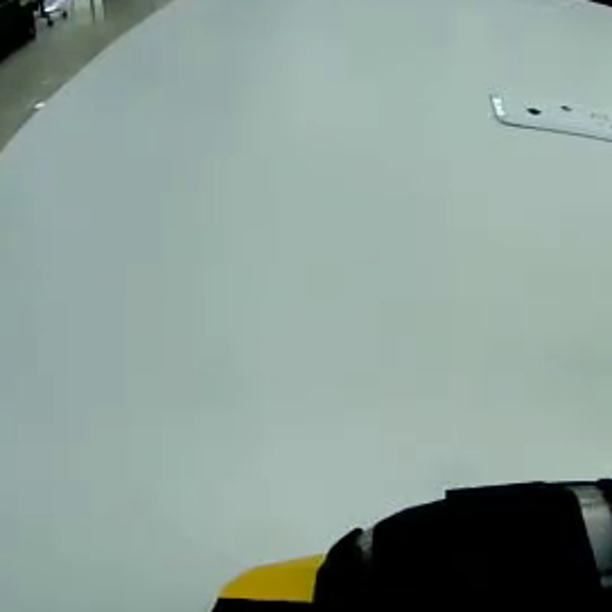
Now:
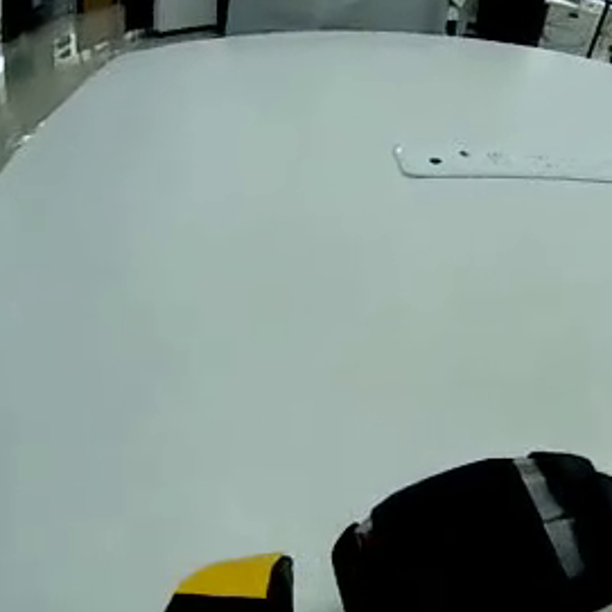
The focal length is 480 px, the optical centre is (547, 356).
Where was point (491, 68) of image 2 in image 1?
[602, 33]
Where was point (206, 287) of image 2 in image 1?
[267, 210]
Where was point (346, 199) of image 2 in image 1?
[432, 139]
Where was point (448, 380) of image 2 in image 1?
[510, 346]
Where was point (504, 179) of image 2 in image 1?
[603, 144]
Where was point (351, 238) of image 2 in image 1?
[431, 179]
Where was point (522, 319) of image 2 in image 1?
[602, 293]
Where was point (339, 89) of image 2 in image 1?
[441, 31]
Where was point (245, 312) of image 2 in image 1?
[303, 241]
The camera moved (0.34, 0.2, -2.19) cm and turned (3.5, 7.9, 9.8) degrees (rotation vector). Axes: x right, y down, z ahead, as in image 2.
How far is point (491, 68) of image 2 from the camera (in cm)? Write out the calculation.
In image 1: (602, 33)
Lens distortion: too large to triangulate
Depth by eye ≈ 67.1 cm
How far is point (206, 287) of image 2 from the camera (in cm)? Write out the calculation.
In image 1: (267, 210)
Lens distortion: too large to triangulate
Depth by eye ≈ 21.6 cm
